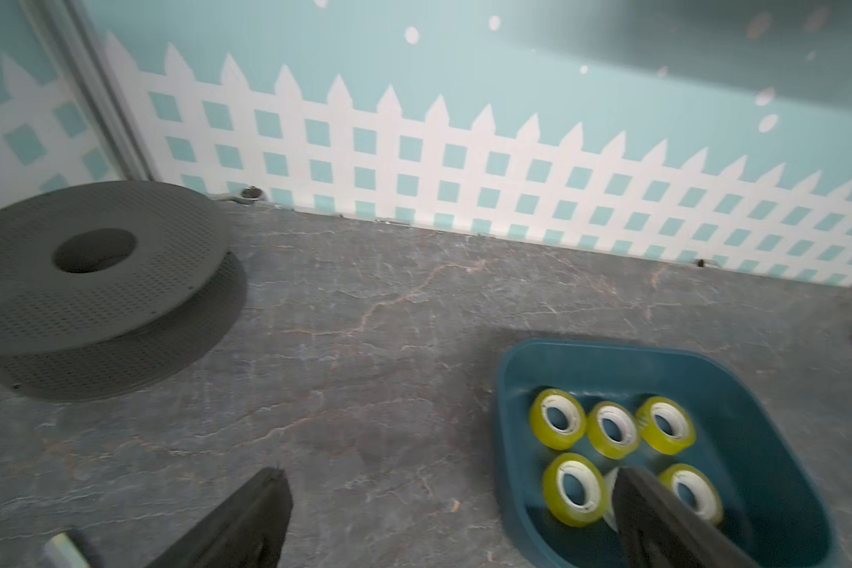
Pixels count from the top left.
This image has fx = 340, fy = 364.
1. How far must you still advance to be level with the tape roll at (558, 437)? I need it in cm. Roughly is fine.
16 cm
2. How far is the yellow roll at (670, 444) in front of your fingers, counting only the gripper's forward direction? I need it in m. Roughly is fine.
0.17 m
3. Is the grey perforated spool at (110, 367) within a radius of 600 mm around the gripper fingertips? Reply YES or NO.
YES
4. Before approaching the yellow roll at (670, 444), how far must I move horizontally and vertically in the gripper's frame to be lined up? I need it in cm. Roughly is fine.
right 22 cm, down 18 cm
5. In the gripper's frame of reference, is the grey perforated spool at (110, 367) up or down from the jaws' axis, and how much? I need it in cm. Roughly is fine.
down 10 cm
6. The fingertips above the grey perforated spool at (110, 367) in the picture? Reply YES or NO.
NO
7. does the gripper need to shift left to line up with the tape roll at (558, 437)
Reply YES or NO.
NO
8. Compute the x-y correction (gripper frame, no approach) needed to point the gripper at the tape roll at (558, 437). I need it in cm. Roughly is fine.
right 10 cm, down 16 cm
